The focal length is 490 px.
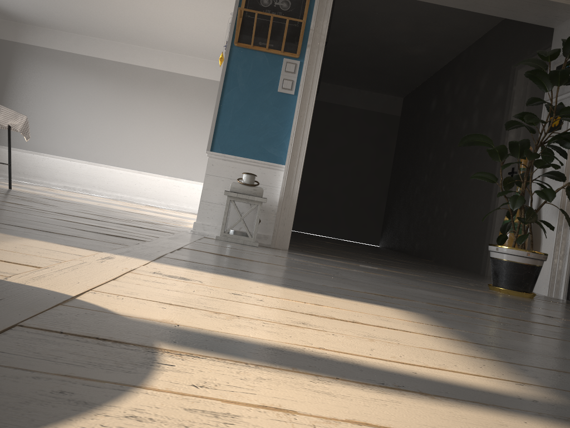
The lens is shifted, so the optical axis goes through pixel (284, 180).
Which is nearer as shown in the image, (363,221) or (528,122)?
(528,122)

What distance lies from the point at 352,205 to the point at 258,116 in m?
6.31

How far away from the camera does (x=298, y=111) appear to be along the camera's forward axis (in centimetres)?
360

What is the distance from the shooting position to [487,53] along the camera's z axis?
613 cm

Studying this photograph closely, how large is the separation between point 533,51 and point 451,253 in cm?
252

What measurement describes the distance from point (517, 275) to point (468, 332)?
1.98m

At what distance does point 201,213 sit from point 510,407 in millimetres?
2966

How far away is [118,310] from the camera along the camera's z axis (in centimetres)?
91

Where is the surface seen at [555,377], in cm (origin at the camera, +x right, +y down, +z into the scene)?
(56, 40, 101)

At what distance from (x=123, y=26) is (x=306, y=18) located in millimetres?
5957

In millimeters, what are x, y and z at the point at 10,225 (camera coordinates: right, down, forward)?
(-1067, 177, 1912)

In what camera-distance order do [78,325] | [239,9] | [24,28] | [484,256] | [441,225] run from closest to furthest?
[78,325] → [239,9] → [484,256] → [441,225] → [24,28]

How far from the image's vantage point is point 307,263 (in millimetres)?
2691

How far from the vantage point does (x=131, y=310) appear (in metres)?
0.92

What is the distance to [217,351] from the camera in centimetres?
76

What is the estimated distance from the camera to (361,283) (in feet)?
6.98

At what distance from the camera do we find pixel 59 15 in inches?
341

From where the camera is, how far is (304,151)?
3606 millimetres

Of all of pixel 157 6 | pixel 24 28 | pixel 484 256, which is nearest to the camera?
pixel 484 256

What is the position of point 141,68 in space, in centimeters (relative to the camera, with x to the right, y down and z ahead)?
(-280, -218, 963)

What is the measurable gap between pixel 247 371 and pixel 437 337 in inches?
26.9

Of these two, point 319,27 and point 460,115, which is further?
point 460,115

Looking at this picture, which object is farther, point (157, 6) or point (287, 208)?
point (157, 6)
